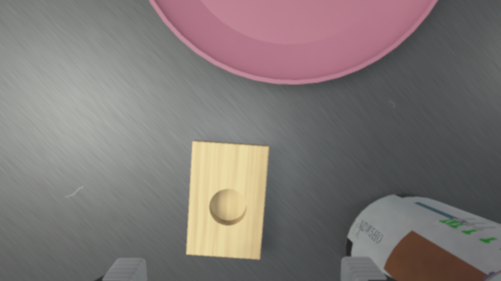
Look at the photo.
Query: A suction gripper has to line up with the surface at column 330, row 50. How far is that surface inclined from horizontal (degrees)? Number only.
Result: 21
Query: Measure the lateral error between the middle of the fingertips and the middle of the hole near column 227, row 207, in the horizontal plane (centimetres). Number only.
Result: 0.9
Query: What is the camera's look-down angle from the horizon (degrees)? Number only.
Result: 87
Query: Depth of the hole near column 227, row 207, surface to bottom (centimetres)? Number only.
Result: 1.1
